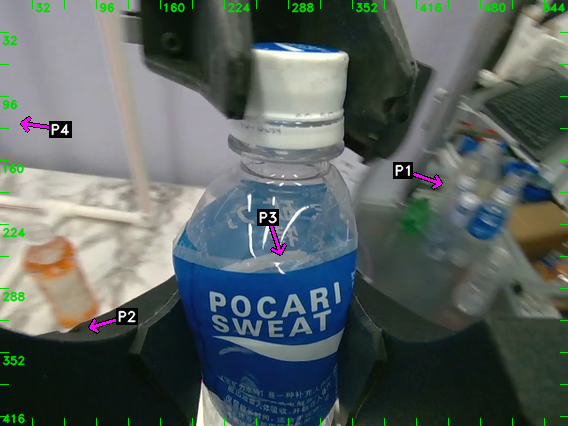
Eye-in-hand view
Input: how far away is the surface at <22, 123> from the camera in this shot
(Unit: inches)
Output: 32.3 inches.
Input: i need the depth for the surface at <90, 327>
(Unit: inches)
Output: The surface at <90, 327> sits about 2.9 inches away.
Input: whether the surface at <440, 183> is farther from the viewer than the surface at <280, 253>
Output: yes
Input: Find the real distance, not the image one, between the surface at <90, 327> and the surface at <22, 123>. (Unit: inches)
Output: ~38.8 inches
